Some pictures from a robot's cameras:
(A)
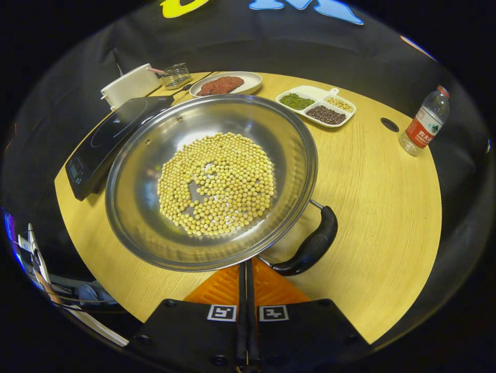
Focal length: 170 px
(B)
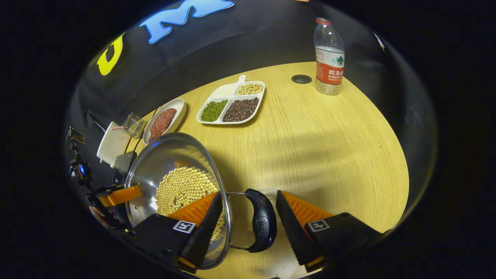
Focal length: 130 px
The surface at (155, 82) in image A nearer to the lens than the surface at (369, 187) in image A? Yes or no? No.
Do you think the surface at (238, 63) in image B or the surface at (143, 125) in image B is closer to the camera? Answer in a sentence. The surface at (238, 63) in image B is nearer.
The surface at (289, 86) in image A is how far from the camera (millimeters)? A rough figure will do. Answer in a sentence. The camera is 384 mm from the surface at (289, 86) in image A.
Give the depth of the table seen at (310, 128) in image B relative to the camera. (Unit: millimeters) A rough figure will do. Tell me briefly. Roughly 192 mm from the viewpoint.
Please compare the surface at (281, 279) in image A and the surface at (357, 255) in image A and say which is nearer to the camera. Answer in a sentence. The surface at (281, 279) in image A is nearer.
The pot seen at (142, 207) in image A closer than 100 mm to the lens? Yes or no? No.
